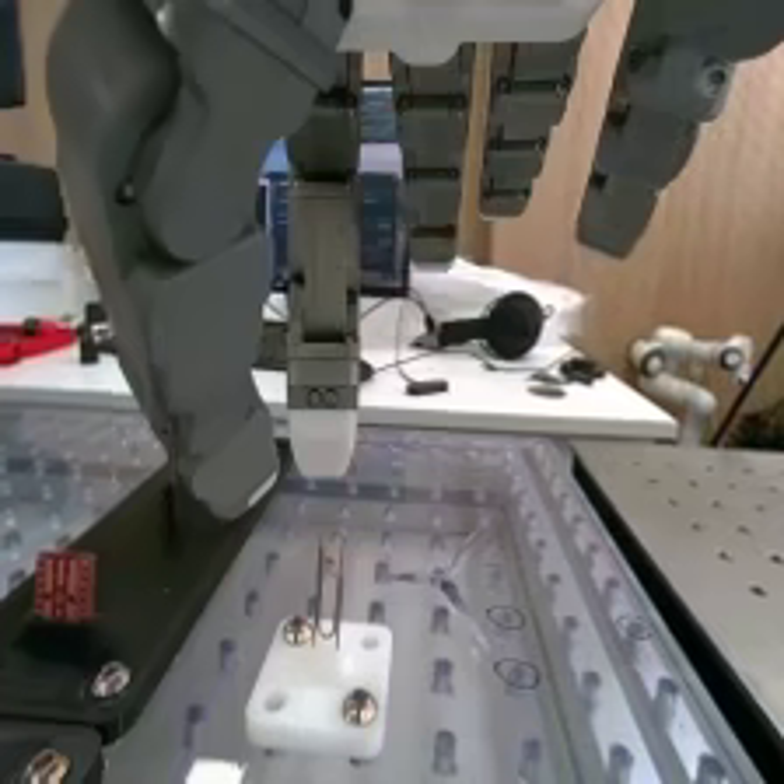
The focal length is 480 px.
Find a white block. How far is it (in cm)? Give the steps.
Location: (299, 698)
Edge pixels: (255, 683), (388, 693)
Apparent span = √((388 - 255)² + (693 - 683)²) = 133 px
Physical span ≈ 4.0 cm
Depth = focal length × physical span / apparent span = 480 × 4.0 / 133 = 14.4 cm
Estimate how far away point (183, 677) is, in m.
0.153
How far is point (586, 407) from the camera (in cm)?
67.3
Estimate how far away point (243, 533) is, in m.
0.221
